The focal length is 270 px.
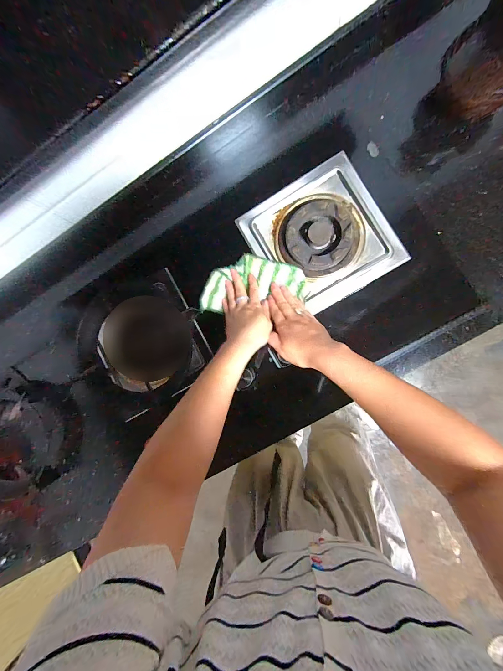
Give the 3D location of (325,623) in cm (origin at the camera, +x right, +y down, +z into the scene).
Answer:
(6.0, 23.1, 21.4)

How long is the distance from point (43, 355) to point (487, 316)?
916mm

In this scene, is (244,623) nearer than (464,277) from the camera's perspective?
Yes

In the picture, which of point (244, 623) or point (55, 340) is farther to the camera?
point (55, 340)

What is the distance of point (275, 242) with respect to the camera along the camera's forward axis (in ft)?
1.667

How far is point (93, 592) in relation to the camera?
0.634 feet

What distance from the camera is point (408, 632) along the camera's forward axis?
201 millimetres

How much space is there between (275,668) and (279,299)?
417 millimetres

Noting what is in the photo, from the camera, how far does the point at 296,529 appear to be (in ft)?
1.499

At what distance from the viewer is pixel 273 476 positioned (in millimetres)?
603

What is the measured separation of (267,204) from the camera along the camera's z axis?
1.648ft

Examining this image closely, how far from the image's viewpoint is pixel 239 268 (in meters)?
0.502

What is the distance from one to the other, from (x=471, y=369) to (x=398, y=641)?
127.3cm

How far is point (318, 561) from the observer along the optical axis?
305 millimetres

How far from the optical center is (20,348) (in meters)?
0.607

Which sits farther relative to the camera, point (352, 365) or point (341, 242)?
point (341, 242)

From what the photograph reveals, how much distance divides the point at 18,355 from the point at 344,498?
78.8 cm

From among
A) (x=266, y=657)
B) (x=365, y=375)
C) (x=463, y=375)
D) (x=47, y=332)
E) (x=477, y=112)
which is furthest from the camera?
(x=463, y=375)

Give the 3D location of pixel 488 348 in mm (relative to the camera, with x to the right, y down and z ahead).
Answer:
(990, 56, 1115)

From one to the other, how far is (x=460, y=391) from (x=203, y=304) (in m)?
1.242

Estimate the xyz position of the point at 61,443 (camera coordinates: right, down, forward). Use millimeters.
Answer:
(-434, 246, 608)

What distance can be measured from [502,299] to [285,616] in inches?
22.15

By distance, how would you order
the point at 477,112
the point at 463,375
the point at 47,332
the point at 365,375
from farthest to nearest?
the point at 463,375
the point at 47,332
the point at 477,112
the point at 365,375
